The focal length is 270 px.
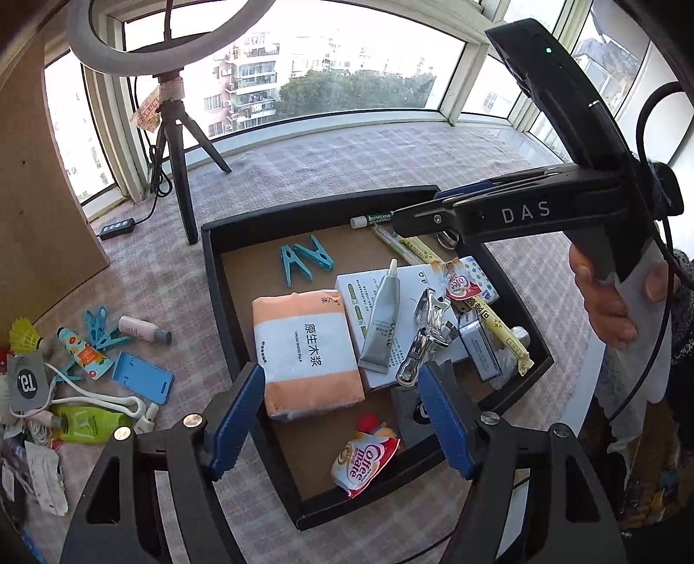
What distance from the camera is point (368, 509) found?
19.7 centimetres

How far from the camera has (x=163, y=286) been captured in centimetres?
27.1

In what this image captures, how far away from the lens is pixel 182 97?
0.662 ft

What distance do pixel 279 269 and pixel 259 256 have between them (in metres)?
0.032

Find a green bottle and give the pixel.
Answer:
[87,421]

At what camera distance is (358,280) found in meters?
0.277

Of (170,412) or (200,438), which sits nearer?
(200,438)

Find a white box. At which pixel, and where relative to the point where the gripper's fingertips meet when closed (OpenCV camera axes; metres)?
(415,284), offset (0.080, -0.046, 0.156)

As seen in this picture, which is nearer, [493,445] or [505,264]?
[493,445]

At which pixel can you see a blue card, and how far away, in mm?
(143, 377), 213 mm

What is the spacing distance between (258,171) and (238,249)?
167 millimetres

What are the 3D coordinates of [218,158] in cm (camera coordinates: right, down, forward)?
(-19.4, -21.1, 34.3)

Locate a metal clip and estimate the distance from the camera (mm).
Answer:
(423, 339), 231 mm

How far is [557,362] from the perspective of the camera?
0.319m

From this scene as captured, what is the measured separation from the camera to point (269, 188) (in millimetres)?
380

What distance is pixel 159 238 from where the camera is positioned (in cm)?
30.2

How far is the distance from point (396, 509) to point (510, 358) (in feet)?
0.702

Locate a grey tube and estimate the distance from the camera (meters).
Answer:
[382,321], 0.246 meters

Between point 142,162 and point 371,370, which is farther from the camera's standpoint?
point 142,162

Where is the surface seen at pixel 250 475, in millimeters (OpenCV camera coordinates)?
(-87, 170, 197)

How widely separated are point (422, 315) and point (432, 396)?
0.570 feet

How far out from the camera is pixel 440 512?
0.199m
